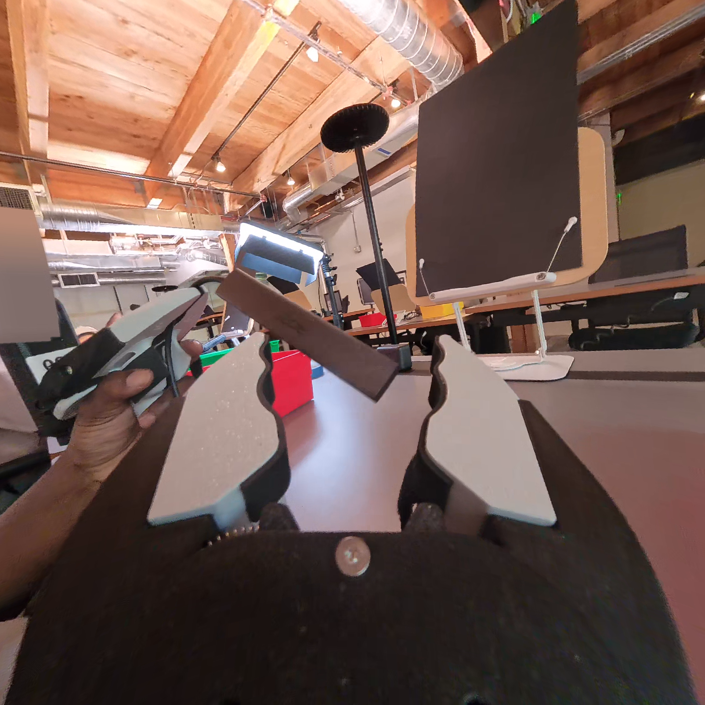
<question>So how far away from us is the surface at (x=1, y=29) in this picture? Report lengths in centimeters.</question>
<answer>The camera is 225.0 cm from the surface at (x=1, y=29).</answer>
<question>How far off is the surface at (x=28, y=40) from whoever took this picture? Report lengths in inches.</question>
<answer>Estimated at 78.6 in.</answer>
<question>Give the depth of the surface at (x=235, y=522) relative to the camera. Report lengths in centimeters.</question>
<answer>That's 6.5 cm.</answer>
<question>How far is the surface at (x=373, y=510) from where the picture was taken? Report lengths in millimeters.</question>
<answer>Around 243 mm.</answer>
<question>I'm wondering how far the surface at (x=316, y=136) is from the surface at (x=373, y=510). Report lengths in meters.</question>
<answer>About 4.464 m apart.</answer>
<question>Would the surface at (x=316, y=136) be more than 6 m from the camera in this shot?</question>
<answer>No</answer>
